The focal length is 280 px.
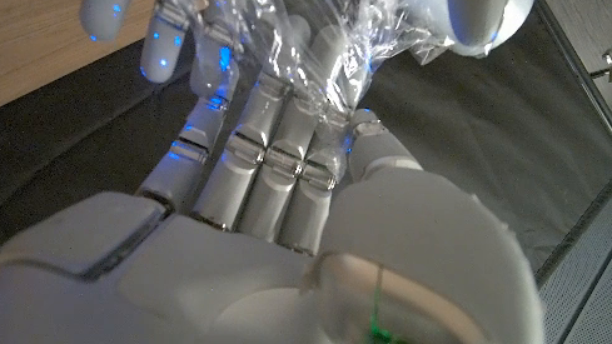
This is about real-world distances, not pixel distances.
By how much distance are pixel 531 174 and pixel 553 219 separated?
11.9 centimetres

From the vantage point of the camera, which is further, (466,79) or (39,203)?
(466,79)

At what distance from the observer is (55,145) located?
0.362m

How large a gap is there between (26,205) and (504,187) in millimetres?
892

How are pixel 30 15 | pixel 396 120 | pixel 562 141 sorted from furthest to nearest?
pixel 562 141
pixel 396 120
pixel 30 15

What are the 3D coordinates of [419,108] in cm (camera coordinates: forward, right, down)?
(60.6, 23.3, -12.3)

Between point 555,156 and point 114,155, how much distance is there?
0.963 meters

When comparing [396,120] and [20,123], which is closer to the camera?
[20,123]

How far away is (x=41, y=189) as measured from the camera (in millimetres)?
354

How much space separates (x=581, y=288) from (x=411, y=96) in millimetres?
1601

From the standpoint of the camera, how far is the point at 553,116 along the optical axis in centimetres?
76.3

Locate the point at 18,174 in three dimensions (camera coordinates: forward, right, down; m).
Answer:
(0.345, -0.397, 0.003)

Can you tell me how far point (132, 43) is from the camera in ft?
1.327

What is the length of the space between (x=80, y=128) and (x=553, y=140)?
100.9 centimetres

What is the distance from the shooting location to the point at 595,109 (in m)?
0.834

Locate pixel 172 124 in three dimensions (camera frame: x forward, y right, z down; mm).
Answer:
(420, -213, -70)

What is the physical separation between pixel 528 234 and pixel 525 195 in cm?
8.2

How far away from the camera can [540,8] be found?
2.603 ft

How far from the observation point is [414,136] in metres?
0.592

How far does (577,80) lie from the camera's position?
0.820 m

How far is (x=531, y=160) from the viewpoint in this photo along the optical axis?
71.5 cm

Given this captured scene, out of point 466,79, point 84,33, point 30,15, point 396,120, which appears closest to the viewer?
point 30,15

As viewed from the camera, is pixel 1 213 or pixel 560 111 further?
pixel 560 111
